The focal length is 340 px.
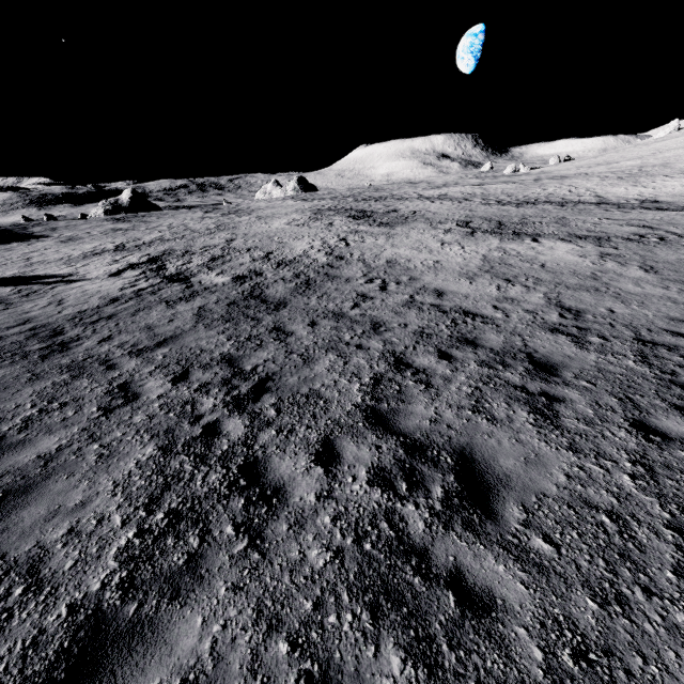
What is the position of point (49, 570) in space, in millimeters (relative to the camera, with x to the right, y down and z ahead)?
(-2821, 2202, 3301)

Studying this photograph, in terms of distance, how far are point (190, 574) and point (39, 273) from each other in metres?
25.5

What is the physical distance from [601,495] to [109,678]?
502 cm

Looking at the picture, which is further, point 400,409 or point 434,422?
point 400,409

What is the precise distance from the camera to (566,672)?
8.25 ft

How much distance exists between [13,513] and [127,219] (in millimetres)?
65867

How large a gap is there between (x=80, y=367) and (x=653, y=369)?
1239 centimetres

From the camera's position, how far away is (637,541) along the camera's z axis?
346 centimetres

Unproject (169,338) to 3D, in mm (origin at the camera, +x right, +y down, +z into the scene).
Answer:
(-4798, -104, 9508)

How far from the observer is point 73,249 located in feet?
101

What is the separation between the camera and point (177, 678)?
251 cm

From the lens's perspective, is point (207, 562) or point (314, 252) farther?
point (314, 252)

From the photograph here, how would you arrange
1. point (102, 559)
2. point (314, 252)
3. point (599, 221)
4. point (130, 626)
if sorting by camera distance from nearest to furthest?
point (130, 626) → point (102, 559) → point (314, 252) → point (599, 221)

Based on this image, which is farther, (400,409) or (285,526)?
(400,409)

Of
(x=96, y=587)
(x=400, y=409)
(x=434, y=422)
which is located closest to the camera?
(x=96, y=587)

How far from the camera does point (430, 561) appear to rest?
3336mm

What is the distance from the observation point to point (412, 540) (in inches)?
140

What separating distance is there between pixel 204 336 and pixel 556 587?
9.01 m

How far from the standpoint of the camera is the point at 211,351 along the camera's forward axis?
28.1 ft

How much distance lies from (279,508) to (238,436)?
5.39 feet

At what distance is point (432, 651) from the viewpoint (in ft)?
8.68

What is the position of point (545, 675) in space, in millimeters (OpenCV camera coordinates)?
(1486, 2438, 2496)

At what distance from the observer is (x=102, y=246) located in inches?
1226
